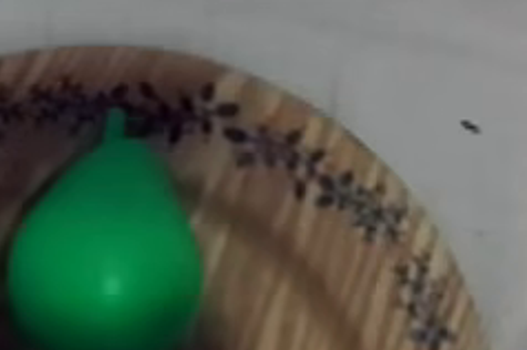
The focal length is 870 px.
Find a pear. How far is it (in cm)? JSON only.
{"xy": [105, 278], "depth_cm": 26.0}
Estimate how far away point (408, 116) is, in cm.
32.8
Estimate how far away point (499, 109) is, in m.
0.33
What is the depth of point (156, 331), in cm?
27.2
